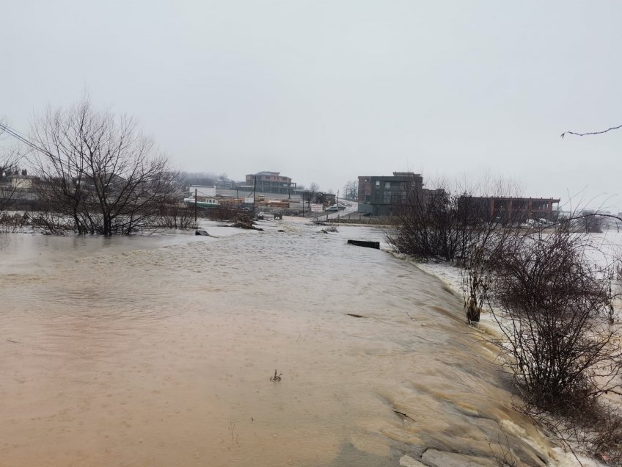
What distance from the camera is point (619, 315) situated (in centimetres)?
1072

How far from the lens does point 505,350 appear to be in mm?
6894

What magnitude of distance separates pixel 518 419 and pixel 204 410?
351 centimetres

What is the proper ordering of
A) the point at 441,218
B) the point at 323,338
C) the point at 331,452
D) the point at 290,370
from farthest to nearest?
the point at 441,218, the point at 323,338, the point at 290,370, the point at 331,452

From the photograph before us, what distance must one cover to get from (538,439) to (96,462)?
4.25 metres

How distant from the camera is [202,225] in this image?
4088cm

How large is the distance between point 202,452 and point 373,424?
5.32 feet

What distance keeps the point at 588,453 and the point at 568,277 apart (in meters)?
5.66

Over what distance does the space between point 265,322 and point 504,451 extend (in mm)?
4414

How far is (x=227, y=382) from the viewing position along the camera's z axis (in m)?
4.57

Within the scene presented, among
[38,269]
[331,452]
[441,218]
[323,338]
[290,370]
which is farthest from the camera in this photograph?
[441,218]

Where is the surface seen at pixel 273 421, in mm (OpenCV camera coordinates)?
(-358, 1821, 3761)

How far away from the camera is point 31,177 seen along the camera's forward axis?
23439 millimetres

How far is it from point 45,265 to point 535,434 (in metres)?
13.3

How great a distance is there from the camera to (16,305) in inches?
285

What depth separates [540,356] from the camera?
17.0 ft

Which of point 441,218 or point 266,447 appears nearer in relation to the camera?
point 266,447

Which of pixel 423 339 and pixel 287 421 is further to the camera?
pixel 423 339

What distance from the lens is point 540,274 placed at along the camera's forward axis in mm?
6601

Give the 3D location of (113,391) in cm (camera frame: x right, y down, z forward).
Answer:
(-210, 168, 413)

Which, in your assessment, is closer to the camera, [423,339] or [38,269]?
[423,339]

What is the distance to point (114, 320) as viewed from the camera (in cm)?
673

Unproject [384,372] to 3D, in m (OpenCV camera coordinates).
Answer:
(0.98, 1.84, 5.15)
